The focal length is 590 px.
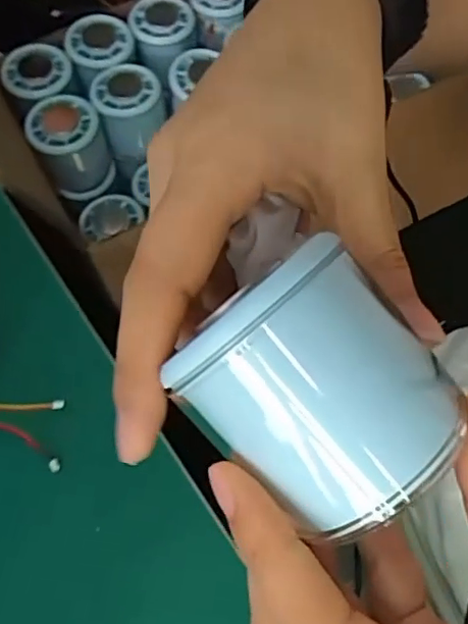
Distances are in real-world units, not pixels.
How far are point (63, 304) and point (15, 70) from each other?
0.876 ft

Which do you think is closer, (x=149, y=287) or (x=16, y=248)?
(x=149, y=287)

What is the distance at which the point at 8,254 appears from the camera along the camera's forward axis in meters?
0.356

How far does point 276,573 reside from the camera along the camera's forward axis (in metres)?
0.129

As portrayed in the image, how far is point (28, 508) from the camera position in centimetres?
35.6

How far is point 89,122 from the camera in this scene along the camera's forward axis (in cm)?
49.1

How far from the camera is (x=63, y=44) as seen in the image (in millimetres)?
541

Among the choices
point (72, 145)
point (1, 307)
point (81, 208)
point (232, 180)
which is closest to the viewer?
point (232, 180)

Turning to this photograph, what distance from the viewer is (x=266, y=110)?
0.517ft

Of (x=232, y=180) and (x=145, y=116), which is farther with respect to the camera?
(x=145, y=116)

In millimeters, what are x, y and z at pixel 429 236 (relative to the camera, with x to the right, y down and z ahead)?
(178, -69, 537)

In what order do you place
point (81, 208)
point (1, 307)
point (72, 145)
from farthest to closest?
point (81, 208), point (72, 145), point (1, 307)

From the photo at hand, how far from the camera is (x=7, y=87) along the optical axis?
506mm

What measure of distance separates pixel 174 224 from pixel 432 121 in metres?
0.461

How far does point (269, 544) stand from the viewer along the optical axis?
13.1 centimetres

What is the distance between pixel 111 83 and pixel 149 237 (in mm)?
394

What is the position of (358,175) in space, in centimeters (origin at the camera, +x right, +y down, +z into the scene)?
(3.6, -3.9, 17.3)

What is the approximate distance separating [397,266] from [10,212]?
270mm

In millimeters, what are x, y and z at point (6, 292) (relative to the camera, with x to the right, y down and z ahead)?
(-132, -11, 349)

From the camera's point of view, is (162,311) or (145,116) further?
(145,116)

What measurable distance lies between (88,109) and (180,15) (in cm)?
13.3

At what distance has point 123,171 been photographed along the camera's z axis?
561 millimetres
